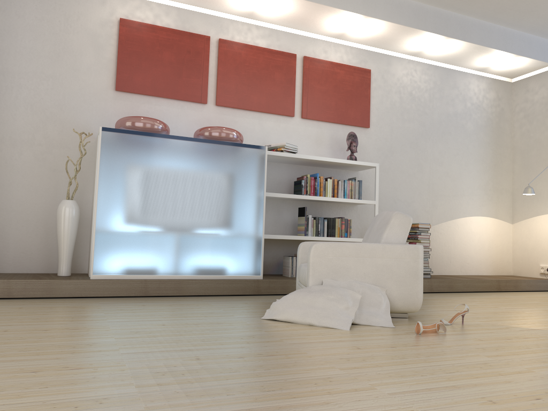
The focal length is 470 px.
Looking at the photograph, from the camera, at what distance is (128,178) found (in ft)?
14.6

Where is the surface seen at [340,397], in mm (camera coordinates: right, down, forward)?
(249, 716, 1772)

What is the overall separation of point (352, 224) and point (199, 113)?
7.85ft

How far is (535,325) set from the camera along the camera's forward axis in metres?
3.62

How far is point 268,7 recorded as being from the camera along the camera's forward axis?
546 cm

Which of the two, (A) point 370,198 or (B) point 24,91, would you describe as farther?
(A) point 370,198

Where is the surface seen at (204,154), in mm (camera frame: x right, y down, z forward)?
(-693, -511, 4743)

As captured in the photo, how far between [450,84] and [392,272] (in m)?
4.39

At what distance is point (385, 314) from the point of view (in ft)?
11.3

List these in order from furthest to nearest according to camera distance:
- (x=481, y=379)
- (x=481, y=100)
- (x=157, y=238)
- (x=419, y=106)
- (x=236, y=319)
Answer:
(x=481, y=100) → (x=419, y=106) → (x=157, y=238) → (x=236, y=319) → (x=481, y=379)

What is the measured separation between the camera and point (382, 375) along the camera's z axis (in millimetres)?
2079

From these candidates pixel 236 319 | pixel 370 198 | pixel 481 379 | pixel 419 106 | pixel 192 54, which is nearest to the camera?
pixel 481 379

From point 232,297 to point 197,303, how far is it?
0.56 metres

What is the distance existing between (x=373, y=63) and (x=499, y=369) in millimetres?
4984

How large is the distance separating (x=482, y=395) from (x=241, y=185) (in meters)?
3.37

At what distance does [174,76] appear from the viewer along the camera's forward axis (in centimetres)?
531

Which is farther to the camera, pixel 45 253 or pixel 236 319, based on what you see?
pixel 45 253

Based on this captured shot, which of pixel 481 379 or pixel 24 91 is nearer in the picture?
pixel 481 379

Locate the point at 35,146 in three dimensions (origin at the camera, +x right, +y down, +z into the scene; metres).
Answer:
(-2.39, -0.59, 4.76)

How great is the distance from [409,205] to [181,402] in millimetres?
5407

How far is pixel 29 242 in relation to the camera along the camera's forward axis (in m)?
4.69

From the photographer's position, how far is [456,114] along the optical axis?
22.9 ft

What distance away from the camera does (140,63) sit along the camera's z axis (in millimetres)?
5171
